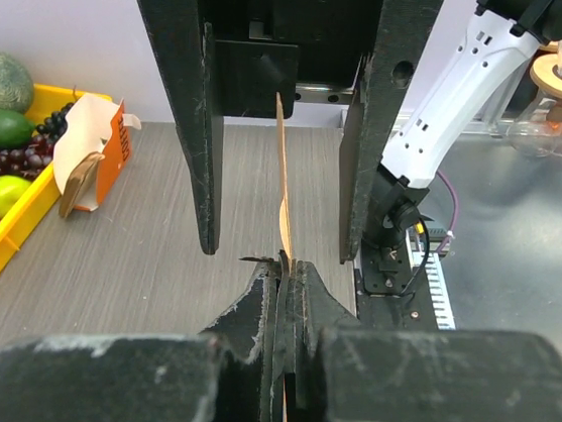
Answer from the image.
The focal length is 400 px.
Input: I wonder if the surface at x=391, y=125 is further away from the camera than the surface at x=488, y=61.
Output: no
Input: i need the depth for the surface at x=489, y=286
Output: 551 mm
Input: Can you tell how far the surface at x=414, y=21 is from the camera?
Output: 135 mm
